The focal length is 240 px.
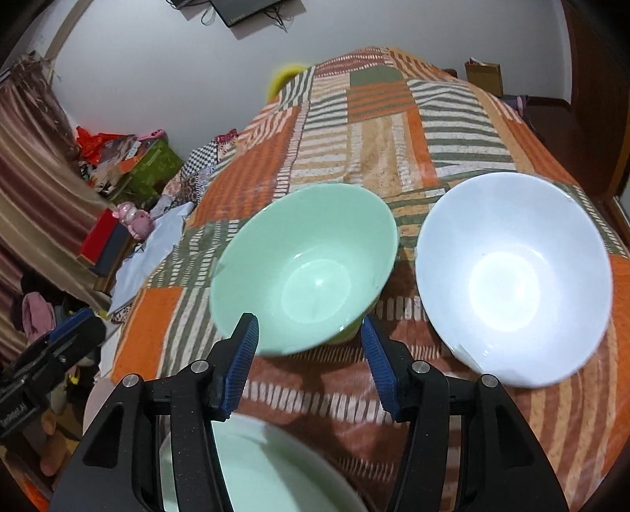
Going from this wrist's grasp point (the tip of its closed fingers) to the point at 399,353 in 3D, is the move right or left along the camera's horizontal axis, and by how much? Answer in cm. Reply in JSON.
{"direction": "right", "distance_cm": 3.4}

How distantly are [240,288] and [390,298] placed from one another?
117 mm

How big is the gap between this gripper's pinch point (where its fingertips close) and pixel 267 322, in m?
0.065

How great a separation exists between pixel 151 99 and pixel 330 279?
1.819 metres

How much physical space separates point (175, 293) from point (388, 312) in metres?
0.262

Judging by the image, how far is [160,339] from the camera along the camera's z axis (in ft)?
0.818

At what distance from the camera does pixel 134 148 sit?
4.256 feet

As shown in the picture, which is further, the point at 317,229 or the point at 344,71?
the point at 344,71

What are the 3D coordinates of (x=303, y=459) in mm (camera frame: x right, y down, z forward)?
(-2, 109, 102)

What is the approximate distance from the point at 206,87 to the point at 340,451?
1703 mm

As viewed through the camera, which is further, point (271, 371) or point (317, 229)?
point (317, 229)

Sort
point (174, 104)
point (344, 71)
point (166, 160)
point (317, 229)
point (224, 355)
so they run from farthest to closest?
point (166, 160) → point (174, 104) → point (344, 71) → point (317, 229) → point (224, 355)

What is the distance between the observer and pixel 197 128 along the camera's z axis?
1.381 meters

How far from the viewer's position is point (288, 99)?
1.574 ft

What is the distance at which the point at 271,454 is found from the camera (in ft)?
0.364

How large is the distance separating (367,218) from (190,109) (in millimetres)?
1673

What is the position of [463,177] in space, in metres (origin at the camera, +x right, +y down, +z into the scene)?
(0.171, -0.093, 0.217)

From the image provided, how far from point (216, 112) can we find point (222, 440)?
66.69 inches

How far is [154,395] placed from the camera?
0.061 meters

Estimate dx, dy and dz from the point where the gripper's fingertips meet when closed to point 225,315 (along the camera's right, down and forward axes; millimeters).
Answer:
(-60, 2, 36)

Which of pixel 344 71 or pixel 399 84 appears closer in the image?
pixel 399 84

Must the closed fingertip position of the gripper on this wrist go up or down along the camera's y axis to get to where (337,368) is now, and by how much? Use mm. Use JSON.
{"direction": "down", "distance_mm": 34}

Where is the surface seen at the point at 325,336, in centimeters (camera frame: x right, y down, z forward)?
(0.9, 3.7, 11.7)

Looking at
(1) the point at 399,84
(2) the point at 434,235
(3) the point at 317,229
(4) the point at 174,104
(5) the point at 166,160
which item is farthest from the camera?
(5) the point at 166,160

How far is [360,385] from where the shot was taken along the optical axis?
13.6 centimetres

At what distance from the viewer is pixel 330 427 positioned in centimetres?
12.6

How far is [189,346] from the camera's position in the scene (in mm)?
223
